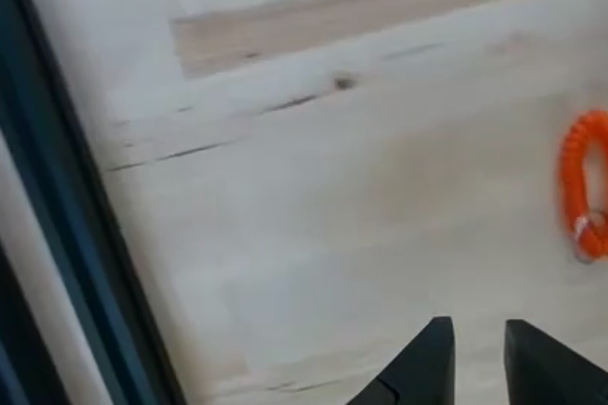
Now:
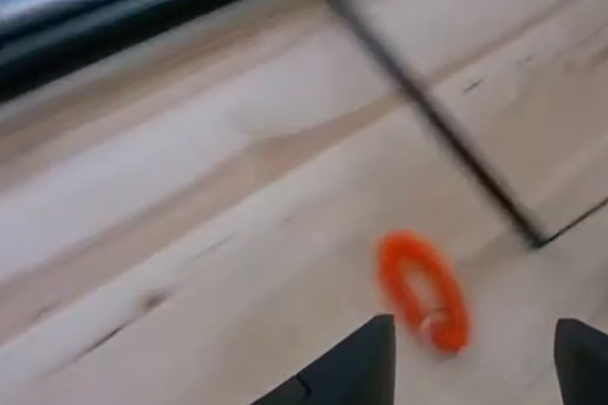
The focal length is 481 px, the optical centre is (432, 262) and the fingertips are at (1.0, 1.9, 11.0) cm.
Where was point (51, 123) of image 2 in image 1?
out of view
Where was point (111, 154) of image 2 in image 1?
out of view
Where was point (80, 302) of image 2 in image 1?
[283, 58]
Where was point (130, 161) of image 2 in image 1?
out of view
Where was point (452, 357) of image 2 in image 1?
[587, 263]
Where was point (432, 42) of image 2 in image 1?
out of view
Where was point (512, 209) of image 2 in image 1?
out of view
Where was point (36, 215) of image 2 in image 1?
out of view
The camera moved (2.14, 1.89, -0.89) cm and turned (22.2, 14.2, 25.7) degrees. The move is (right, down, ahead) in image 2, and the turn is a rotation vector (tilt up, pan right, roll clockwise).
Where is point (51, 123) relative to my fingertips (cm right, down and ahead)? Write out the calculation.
Match in image 1: out of view, so can't triangulate
Depth by eye ≈ 21.3 cm
Right of the camera ≈ -17.1 cm
Down from the camera ≈ -6.3 cm
Offset = (right, down, depth) - fingertips = (-17.1, -6.3, 21.3) - (1.0, 1.9, 11.0) = (-18.1, -8.2, 10.3) cm
Is that point where the fingertips would close? no
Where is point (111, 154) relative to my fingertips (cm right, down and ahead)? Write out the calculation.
Match in image 1: out of view, so can't triangulate
Depth by eye ≈ 21.7 cm
Right of the camera ≈ -14.6 cm
Down from the camera ≈ -5.0 cm
Offset = (right, down, depth) - fingertips = (-14.6, -5.0, 21.7) - (1.0, 1.9, 11.0) = (-15.6, -6.9, 10.7) cm
Is that point where the fingertips would close? no
